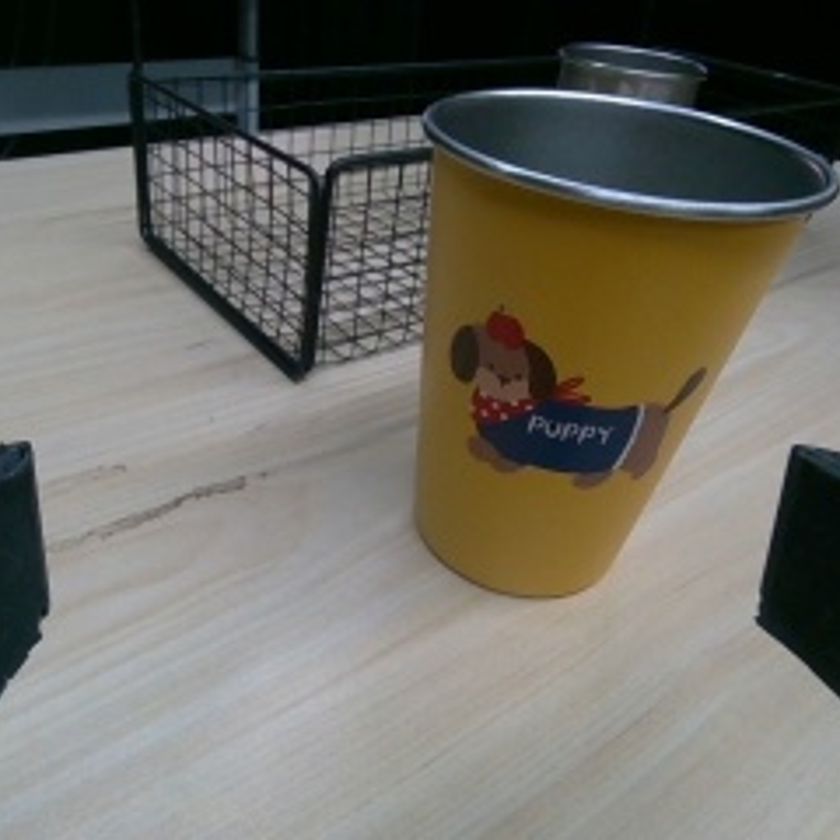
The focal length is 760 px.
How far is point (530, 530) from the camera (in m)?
0.186
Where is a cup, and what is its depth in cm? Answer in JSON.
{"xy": [600, 344], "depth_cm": 15.0}
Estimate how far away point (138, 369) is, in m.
0.283
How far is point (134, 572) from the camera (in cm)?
20.4
